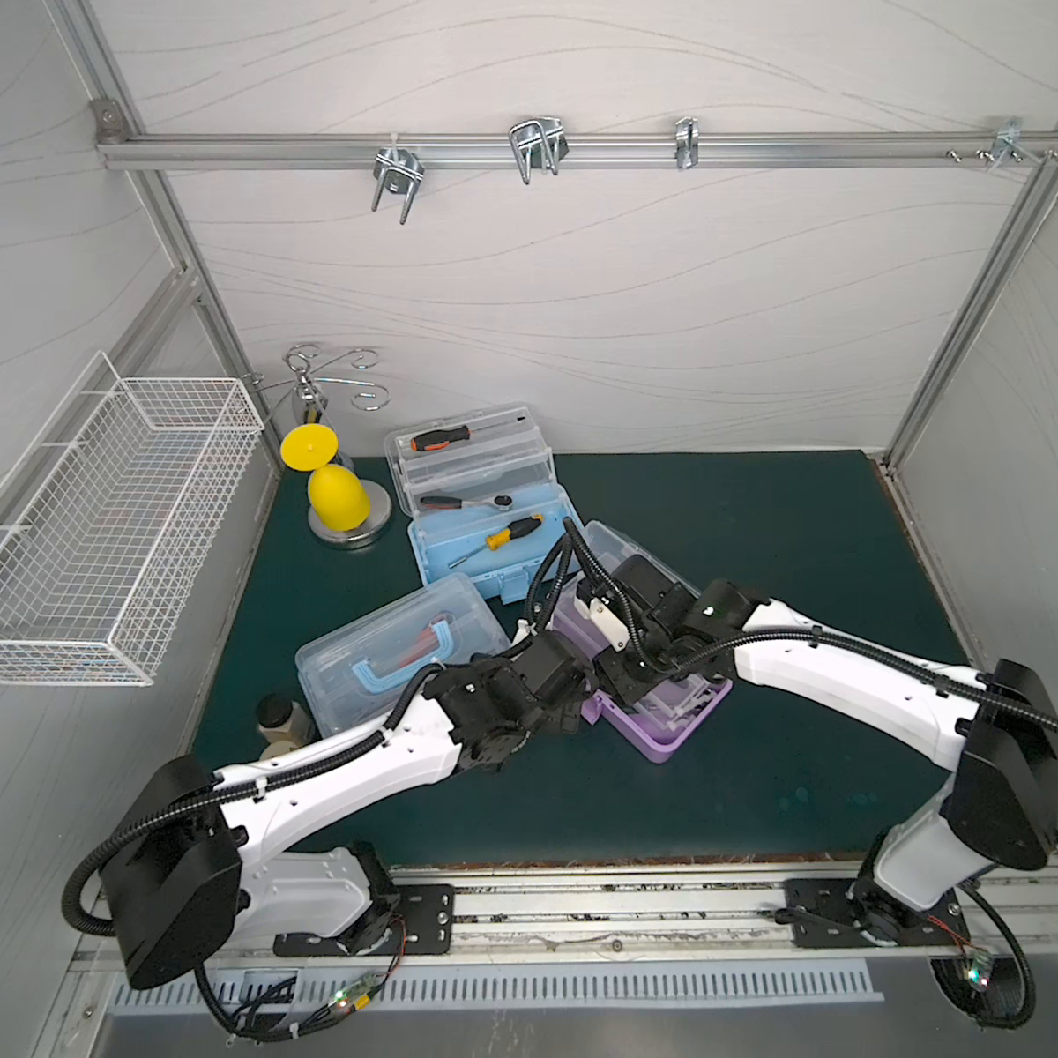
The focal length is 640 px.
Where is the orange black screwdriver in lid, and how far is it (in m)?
(427, 442), 1.041 m
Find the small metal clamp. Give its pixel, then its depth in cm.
(687, 150), 79.6 cm
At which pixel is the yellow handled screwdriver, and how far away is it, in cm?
(516, 529), 109.0 cm
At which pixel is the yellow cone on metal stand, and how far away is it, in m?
(344, 508), 0.964 m
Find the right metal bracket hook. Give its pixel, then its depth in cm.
(1008, 140), 78.6 cm
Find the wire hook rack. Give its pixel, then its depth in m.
(311, 382), 0.918 m
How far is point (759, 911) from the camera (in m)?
0.770
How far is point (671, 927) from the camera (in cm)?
74.5
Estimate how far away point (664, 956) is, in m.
0.731
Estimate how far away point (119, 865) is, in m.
0.437
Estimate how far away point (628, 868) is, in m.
0.795
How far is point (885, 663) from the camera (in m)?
0.496
